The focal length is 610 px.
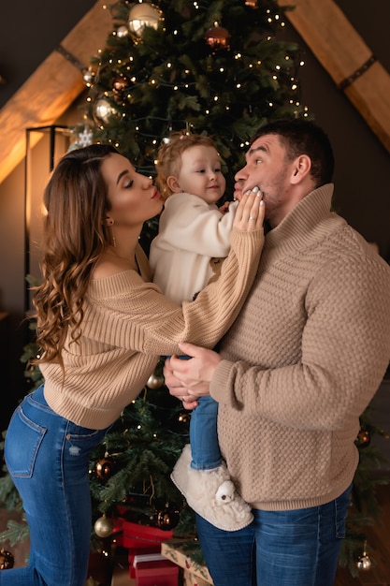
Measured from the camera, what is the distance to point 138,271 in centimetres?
179

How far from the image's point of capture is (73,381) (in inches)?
63.7

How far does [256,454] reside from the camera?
4.62 feet

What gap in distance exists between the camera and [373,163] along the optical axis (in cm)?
402

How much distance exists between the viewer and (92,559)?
263 centimetres

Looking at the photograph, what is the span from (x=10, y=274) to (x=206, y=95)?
2178 mm

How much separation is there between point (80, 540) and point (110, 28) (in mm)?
2789

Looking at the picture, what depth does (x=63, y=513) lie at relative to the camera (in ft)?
5.43

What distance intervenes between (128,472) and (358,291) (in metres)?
1.37

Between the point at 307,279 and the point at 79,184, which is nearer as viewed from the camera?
the point at 307,279

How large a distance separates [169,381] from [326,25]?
2893 millimetres

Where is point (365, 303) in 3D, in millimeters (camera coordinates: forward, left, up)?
(1228, -345, -22)

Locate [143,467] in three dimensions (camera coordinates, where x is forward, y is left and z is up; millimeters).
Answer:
(2277, 193, -655)

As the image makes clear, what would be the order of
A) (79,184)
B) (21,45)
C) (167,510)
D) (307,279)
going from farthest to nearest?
(21,45), (167,510), (79,184), (307,279)

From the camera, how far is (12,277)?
3.98 metres

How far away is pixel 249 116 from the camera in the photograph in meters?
2.40

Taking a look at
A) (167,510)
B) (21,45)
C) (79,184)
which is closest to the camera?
(79,184)

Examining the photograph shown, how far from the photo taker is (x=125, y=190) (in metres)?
1.62

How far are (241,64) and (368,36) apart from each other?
1.91 meters

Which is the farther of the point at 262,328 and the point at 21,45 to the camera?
the point at 21,45

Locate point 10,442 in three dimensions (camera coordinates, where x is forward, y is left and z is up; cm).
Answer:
(170, 52, -42)

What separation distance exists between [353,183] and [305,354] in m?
3.00

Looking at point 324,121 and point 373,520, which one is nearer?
point 373,520
